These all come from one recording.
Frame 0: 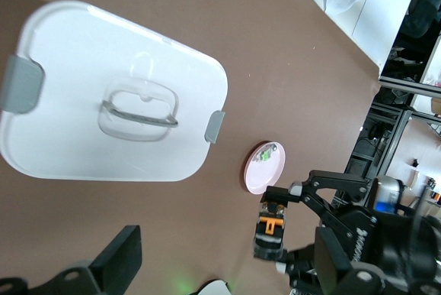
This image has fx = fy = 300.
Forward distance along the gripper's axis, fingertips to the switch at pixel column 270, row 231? 14.7 centimetres.
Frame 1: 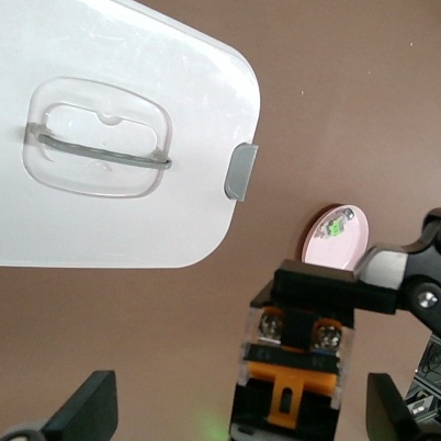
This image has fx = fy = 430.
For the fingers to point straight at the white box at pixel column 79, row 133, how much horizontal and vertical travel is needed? Left by 14.6 centimetres and up by 13.0 centimetres.
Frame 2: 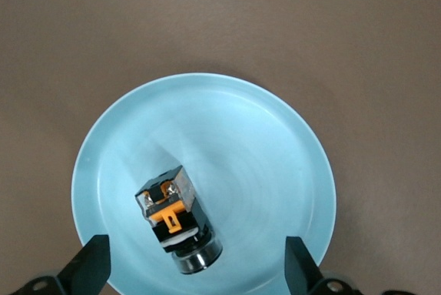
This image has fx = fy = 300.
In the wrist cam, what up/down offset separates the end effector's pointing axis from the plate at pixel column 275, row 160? Up by 4.3 centimetres.
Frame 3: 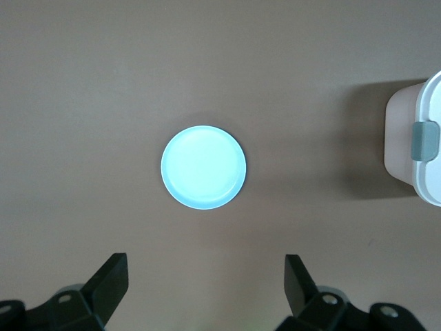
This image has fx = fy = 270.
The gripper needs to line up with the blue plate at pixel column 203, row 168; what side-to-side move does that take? Left by 3.3 centimetres.
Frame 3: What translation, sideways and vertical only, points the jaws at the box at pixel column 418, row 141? Right by 33.4 centimetres and up by 8.2 centimetres.
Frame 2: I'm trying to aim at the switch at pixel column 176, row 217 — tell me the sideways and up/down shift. Left by 1.6 centimetres and up by 0.9 centimetres.
